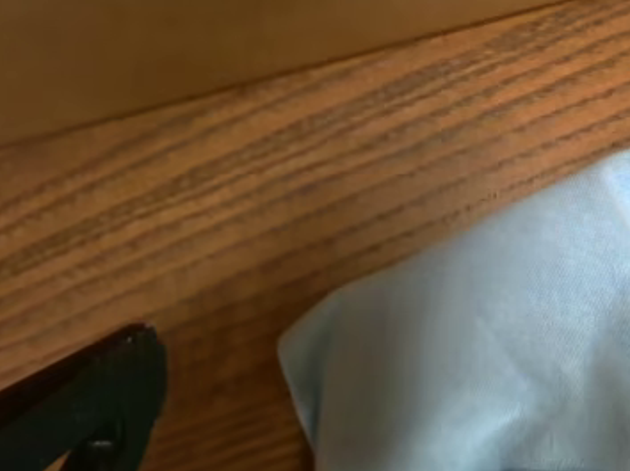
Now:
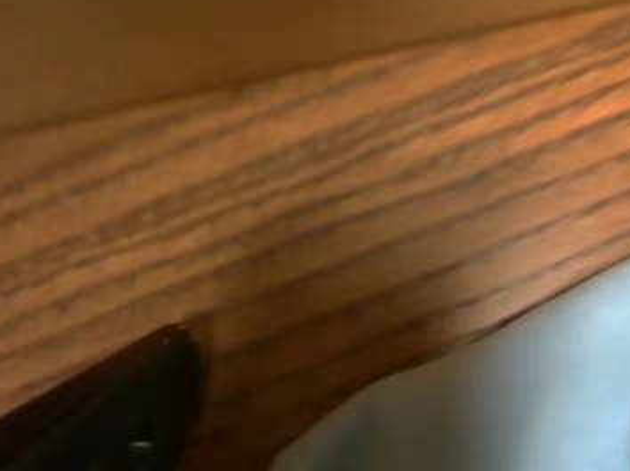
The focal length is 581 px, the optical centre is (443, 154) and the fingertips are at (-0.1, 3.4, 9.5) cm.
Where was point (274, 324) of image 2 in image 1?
[277, 251]
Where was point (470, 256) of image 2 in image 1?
[409, 203]
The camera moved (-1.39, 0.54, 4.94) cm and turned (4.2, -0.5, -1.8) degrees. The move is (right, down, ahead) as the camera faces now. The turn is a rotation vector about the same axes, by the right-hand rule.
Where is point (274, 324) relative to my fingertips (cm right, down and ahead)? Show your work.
In image 1: (277, 251)
Lens distortion: small
Corrected for the turn = (277, 251) rotated by (-4.2, 0.5, 1.8) degrees = (276, 290)
Disparity in y = 290 - 324 = -34 px
Pixels from centre = 290 - 154 = 136 px
Depth = (focal length * move down - pixels from centre * move ahead) / disparity = (581 * 0.54 - 136 * 4.94) / (-34) = (313.74 - 671.84) / (-34) = -358.1 / (-34) = 10.5 cm
Right of the camera = (x - centre x) * depth / focal length = (274 - 443) * 10.5 / 581 = -3.1 cm
Down from the camera = (y - centre y) * depth / focal length = (324 - 154) * 10.5 / 581 = 3.1 cm
From the fingertips = (right, down, depth) - fingertips = (-3.1, 3.1, 10.5) - (-0.1, 3.4, 9.5) = (-3.0, -0.3, 1.0) cm
Between the fingers? maybe
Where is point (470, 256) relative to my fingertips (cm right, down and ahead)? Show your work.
In image 1: (409, 203)
Lens distortion: small
Corrected for the turn = (409, 203) rotated by (-4.2, 0.5, 1.8) degrees = (412, 245)
Disparity in x = 412 - 470 = -58 px
Pixels from centre = 412 - 443 = -31 px
Depth = (focal length * move right - pixels from centre * move ahead) / disparity = (581 * (-1.39) - (-31) * 4.94) / (-58) = (-807.59 - (-153.14)) / (-58) = -654.45 / (-58) = 11.3 cm
Right of the camera = (x - centre x) * depth / focal length = (470 - 443) * 11.3 / 581 = 0.5 cm
Down from the camera = (y - centre y) * depth / focal length = (256 - 154) * 11.3 / 581 = 2.0 cm
From the fingertips = (right, down, depth) - fingertips = (0.5, 2.0, 11.3) - (-0.1, 3.4, 9.5) = (0.6, -1.4, 1.8) cm
Between the fingers? no
